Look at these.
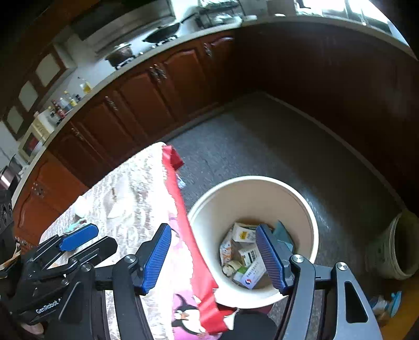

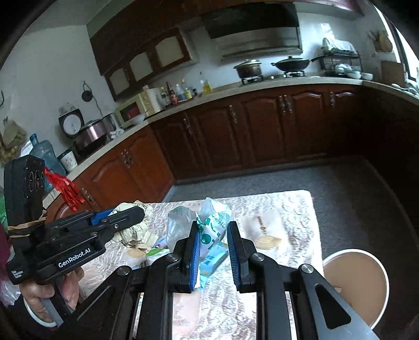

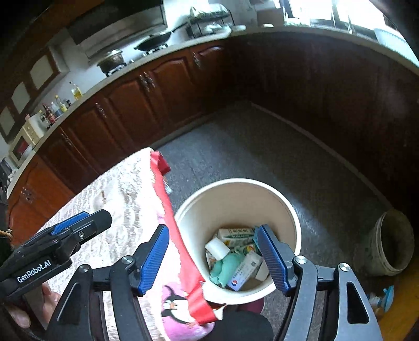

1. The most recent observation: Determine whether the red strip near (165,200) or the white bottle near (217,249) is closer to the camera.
The red strip.
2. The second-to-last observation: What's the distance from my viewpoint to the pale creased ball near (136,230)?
Approximately 0.163 metres.
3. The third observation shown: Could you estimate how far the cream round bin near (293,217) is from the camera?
Approximately 0.293 metres.
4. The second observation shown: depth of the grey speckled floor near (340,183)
Approximately 1.013 metres.
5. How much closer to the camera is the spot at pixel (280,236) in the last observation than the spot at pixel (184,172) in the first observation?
0.770 metres.
